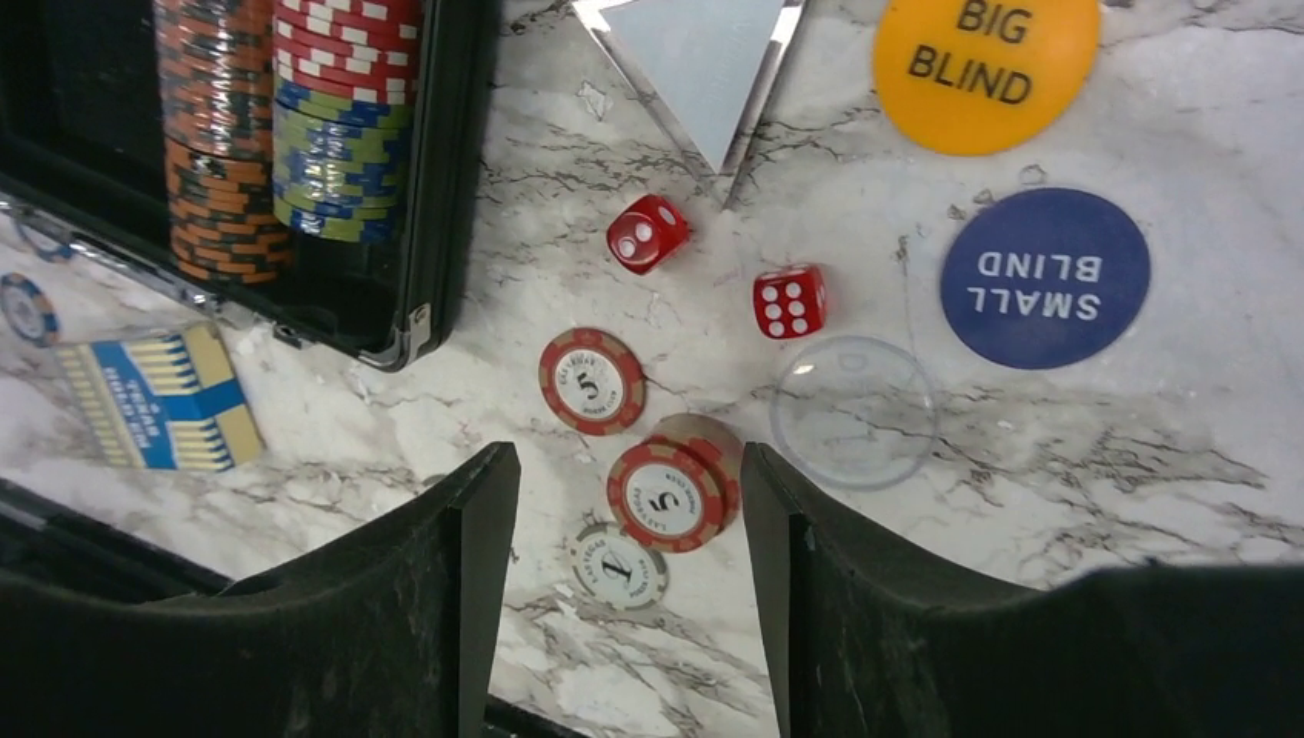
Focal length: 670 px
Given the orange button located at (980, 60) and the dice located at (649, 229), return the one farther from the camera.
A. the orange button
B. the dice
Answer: B
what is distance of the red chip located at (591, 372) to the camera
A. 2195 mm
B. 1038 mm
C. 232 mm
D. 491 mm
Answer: C
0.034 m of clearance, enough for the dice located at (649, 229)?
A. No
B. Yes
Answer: B
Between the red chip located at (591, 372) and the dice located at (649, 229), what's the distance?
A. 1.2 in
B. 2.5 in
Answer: B
